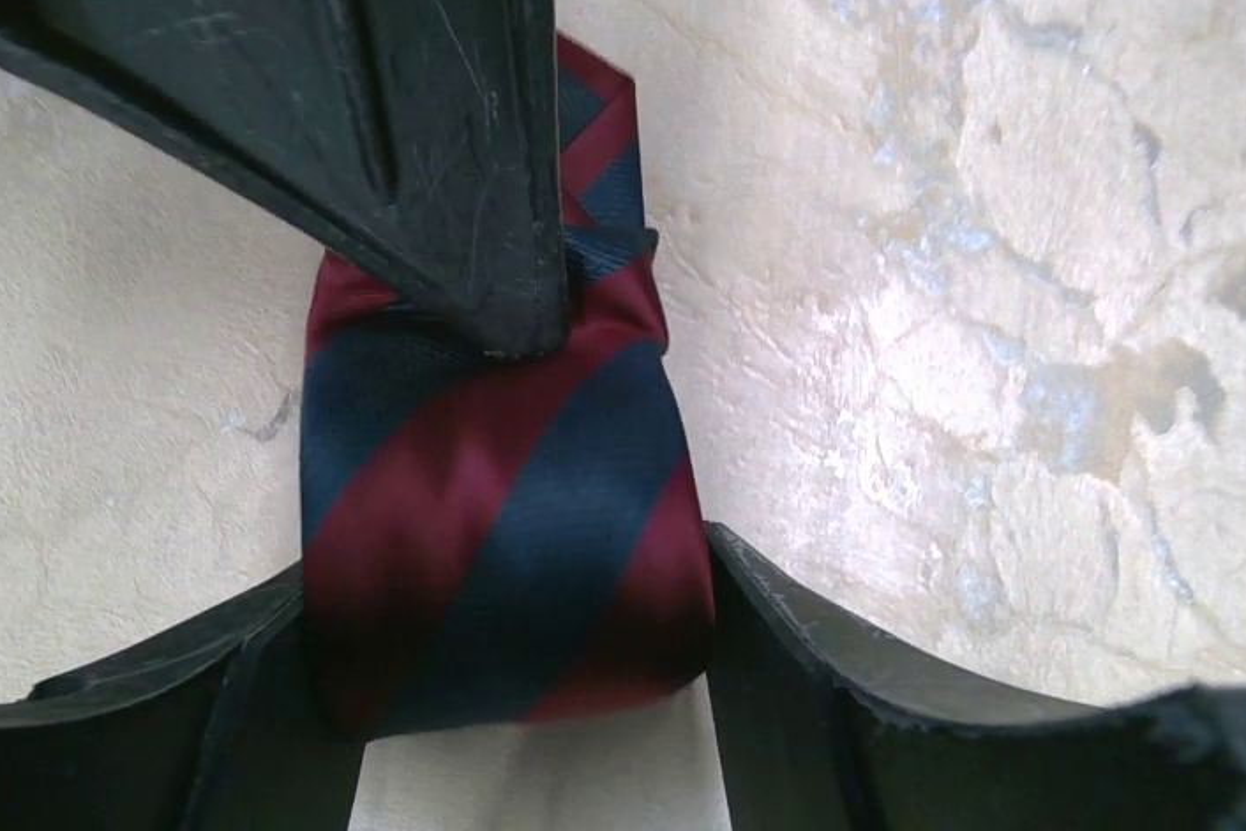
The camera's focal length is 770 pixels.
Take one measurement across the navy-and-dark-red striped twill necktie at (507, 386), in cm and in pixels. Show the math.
Actual size ≈ 5.9 cm
Endpoints: (303, 419), (660, 363)
Size in pixels = √((660 - 303)² + (419 - 363)²) = 361 px
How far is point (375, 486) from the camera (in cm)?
11.3
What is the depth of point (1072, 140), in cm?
17.6
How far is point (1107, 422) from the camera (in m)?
0.167
